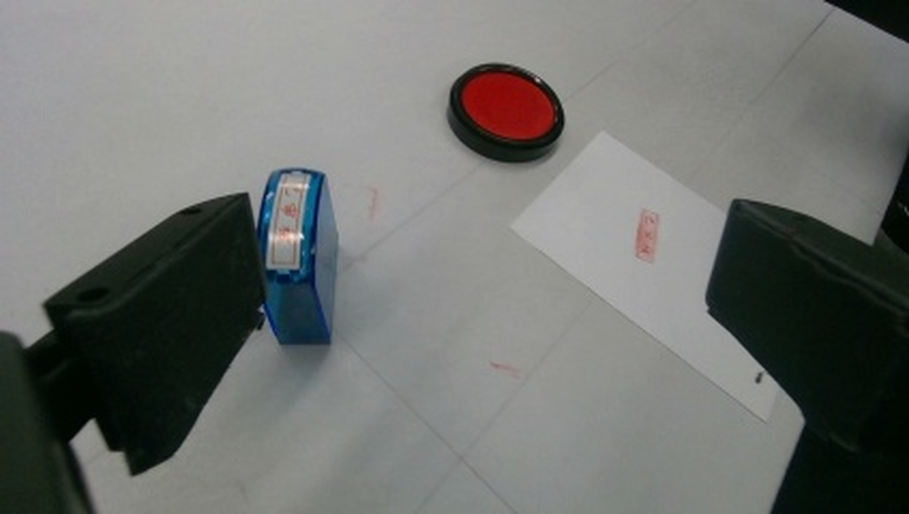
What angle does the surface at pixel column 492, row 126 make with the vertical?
89 degrees
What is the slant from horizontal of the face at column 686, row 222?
0 degrees
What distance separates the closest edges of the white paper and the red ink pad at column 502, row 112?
1.3 cm
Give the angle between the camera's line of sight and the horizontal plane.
57 degrees
